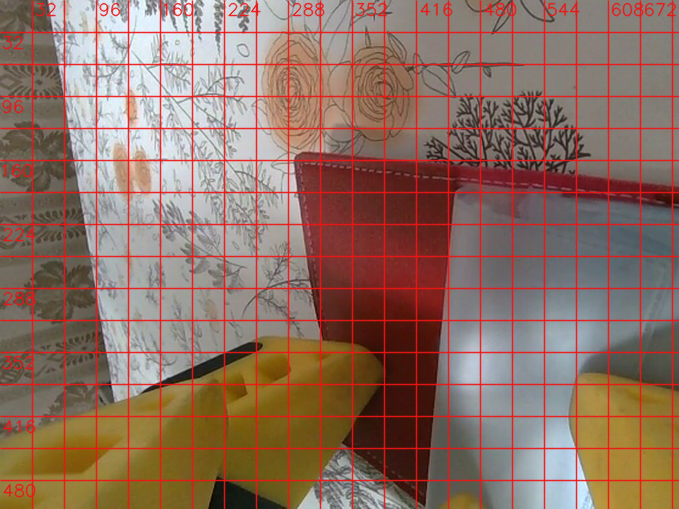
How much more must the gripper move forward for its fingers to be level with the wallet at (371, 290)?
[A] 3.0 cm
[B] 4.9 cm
[B] 4.9 cm
